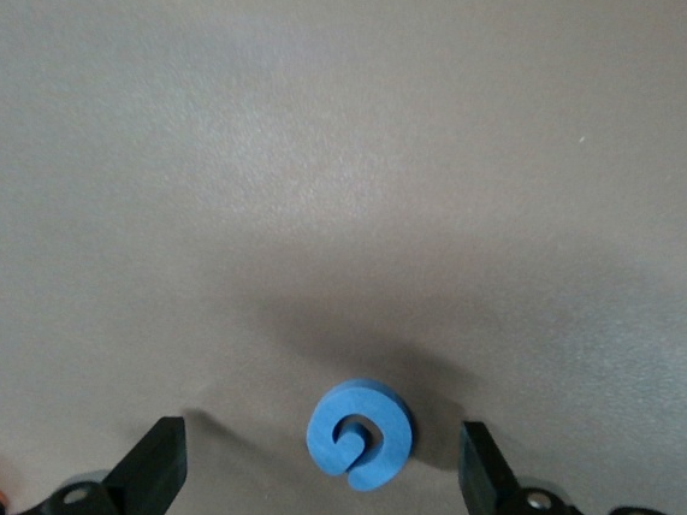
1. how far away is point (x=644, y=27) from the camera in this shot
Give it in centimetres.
about 14 centimetres
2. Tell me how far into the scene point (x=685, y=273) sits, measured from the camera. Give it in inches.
about 5 inches
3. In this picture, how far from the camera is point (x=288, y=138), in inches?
about 6 inches
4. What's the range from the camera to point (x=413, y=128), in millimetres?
about 143 millimetres
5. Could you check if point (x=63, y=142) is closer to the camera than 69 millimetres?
no
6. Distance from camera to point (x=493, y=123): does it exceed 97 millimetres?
yes
